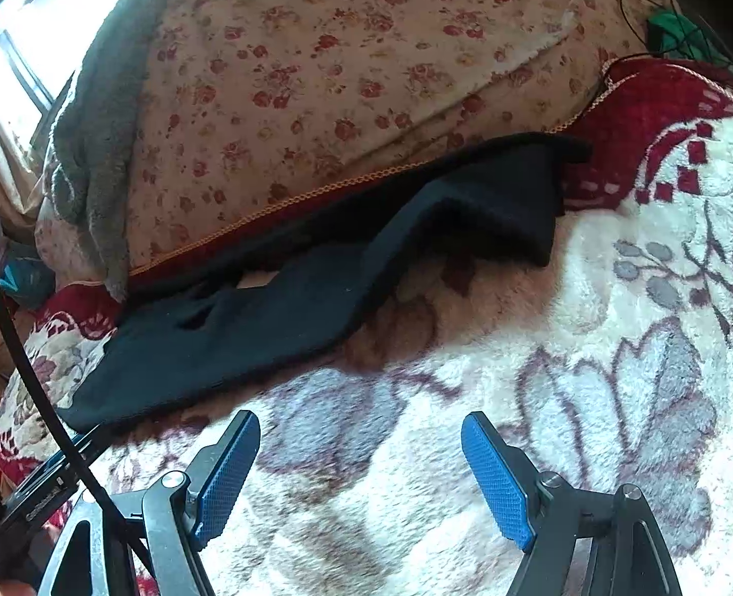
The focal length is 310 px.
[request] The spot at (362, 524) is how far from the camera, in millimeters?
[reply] 108mm.
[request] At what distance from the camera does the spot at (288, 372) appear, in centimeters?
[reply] 17.2cm.
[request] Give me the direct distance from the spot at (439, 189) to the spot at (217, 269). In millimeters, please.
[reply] 243mm.
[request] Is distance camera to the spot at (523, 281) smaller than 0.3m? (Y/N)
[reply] Y.
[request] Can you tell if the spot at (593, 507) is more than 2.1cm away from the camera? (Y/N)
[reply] Y.
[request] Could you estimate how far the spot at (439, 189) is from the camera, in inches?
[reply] 6.3in.
